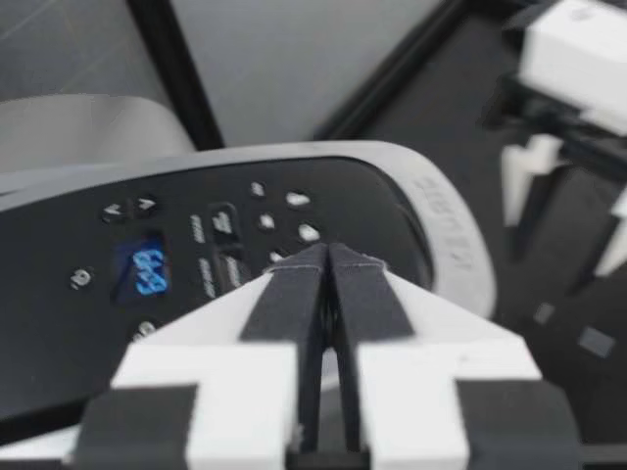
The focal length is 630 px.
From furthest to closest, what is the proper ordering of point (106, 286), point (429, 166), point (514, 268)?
point (514, 268), point (429, 166), point (106, 286)

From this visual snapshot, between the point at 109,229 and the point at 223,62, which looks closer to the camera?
the point at 109,229

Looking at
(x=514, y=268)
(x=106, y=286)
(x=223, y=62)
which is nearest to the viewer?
(x=106, y=286)

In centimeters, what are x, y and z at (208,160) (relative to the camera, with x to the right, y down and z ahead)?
(-4.8, -2.8, 24.3)

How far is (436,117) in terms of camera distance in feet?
1.995

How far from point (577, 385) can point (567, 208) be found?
16.1 cm

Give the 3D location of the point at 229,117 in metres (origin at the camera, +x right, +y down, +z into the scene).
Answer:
(-0.079, -0.088, 0.482)

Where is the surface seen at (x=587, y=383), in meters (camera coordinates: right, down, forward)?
(0.195, 0.117, 0.478)

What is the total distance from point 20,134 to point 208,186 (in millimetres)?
92

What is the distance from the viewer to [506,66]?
61.7cm

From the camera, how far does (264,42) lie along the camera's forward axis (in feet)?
1.536

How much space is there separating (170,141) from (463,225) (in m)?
0.134

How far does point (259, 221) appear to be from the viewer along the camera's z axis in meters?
0.223

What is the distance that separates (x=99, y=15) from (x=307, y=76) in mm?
209

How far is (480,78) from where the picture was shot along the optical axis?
609 mm

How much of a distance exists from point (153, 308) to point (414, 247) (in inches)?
3.64

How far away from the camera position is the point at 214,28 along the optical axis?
42.2 centimetres

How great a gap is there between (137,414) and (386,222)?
0.573ft

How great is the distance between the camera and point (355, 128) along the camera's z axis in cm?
61.5

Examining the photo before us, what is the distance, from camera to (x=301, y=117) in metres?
0.565

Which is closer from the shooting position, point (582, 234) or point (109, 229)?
point (109, 229)

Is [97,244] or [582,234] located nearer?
[97,244]

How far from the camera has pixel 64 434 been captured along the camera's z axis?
0.186 m
